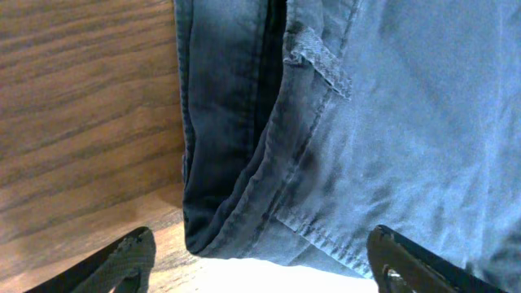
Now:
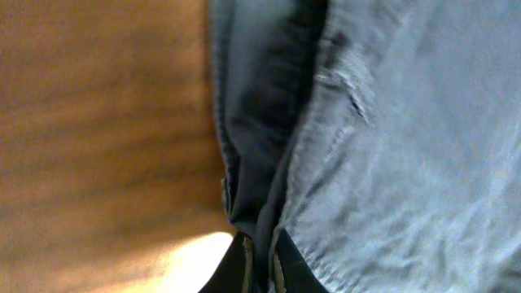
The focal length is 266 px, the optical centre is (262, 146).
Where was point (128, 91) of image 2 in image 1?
[139, 117]
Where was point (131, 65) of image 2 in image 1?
[139, 96]
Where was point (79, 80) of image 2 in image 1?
[101, 113]
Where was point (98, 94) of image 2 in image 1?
[116, 122]
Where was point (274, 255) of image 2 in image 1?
on the gripper
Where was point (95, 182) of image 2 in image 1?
[122, 193]
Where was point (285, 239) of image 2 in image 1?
on the gripper
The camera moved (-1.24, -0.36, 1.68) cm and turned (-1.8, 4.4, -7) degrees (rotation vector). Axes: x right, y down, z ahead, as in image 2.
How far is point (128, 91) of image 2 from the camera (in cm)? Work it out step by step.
Same point in image 1: (139, 117)
Lens distortion: small
Without the rotation = (139, 117) rotated by (1.8, -4.4, 7) degrees = (118, 90)
Parallax in x = 118 - 128 = -10 px
Pixels from centre = 118 - 262 = -144 px
Depth = (focal length * move right - pixels from centre * move ahead) / parallax = (266 * (-1.24) - (-144) * 1.68) / (-10) = (-329.84 - (-241.92)) / (-10) = -87.92 / (-10) = 8.8 cm
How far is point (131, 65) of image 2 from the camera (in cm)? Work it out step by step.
Same point in image 1: (139, 96)
Lens distortion: small
Without the rotation = (139, 96) rotated by (1.8, -4.4, 7) degrees = (120, 69)
Parallax in x = 120 - 131 = -11 px
Pixels from centre = 120 - 262 = -142 px
Depth = (focal length * move right - pixels from centre * move ahead) / parallax = (266 * (-1.24) - (-142) * 1.68) / (-11) = (-329.84 - (-238.56)) / (-11) = -91.28 / (-11) = 8.3 cm
